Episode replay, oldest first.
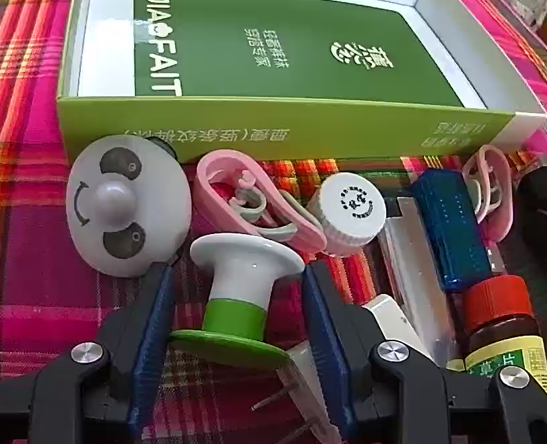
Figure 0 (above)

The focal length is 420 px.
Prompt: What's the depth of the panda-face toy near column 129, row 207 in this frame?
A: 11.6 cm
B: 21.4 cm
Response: A

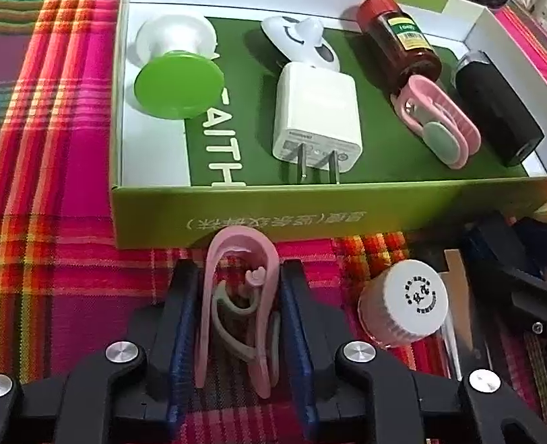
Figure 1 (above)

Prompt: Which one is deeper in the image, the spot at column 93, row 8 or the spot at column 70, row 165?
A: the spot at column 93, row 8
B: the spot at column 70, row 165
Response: A

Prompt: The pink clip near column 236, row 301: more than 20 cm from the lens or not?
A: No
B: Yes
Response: A

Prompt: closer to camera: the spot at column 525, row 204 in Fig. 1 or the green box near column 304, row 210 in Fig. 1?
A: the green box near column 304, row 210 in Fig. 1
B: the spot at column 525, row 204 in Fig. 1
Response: A

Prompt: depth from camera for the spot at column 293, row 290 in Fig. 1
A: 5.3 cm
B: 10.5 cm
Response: B

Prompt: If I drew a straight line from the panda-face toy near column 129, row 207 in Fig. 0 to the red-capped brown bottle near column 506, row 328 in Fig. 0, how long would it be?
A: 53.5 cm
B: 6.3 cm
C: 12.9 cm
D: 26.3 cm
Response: C

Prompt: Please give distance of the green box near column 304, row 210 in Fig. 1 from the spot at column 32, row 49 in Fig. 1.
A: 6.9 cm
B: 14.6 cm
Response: B

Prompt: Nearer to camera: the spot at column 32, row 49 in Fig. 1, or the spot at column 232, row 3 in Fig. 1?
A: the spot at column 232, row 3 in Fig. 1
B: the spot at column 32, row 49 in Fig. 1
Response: B

